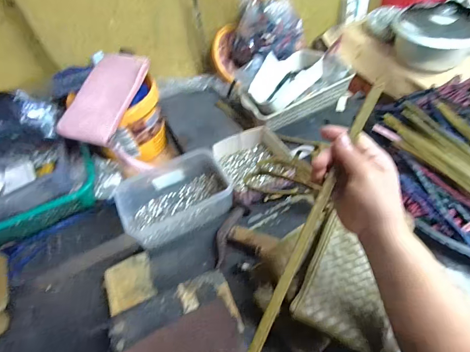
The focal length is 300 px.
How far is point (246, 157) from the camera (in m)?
0.586
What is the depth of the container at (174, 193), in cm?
58.4
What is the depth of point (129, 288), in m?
0.488
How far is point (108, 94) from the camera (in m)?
0.604
